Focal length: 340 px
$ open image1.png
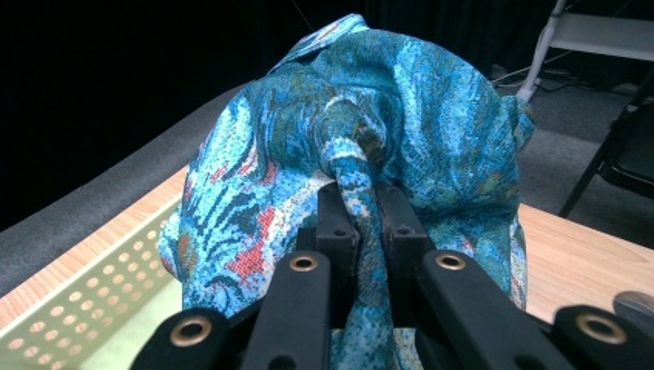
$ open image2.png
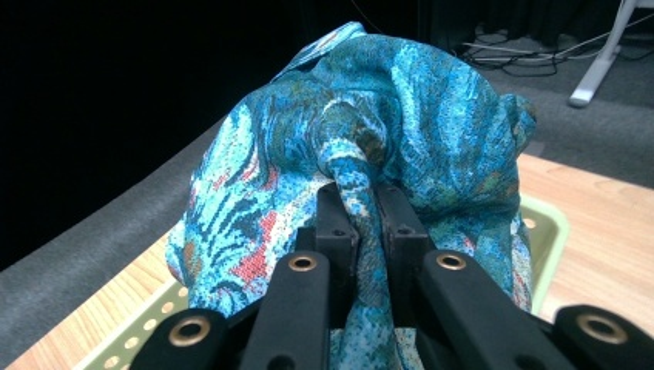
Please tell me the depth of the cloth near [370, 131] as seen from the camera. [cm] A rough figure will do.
10 cm
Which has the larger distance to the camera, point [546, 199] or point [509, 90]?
point [509, 90]
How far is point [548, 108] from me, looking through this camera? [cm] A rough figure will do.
141 cm
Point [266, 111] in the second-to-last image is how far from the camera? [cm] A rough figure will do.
12 cm
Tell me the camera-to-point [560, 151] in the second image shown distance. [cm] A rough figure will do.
124 cm
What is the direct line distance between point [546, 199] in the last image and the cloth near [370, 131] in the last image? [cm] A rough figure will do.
31 cm
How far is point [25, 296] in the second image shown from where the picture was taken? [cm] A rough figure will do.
116 cm
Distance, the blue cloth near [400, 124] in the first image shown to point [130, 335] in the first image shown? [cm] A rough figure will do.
34 cm
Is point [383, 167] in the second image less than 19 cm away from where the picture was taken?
yep
